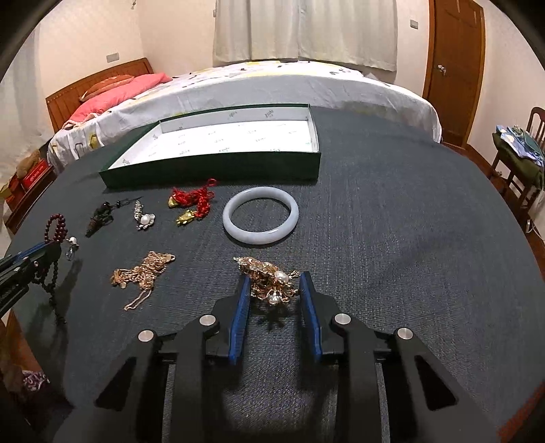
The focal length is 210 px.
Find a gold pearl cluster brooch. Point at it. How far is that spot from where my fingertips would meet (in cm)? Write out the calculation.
Where the fingertips would meet: at (277, 286), depth: about 12.9 cm
Gold pearl cluster brooch: at (271, 283), depth: about 11.6 cm
Forward = object depth - fingertip depth = 11.6 - 12.9 = -1.3 cm
Right of the fingertips: about -0.3 cm
Down from the fingertips: about -0.5 cm
Total distance = sqrt(forward^2 + right^2 + down^2) = sqrt((-1.3)^2 + (-0.3)^2 + (-0.5)^2) = 1.4 cm
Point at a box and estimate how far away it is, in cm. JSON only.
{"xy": [269, 143], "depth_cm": 29.2}
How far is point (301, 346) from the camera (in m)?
0.114
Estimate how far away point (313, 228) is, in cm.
17.9
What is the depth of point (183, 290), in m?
0.143
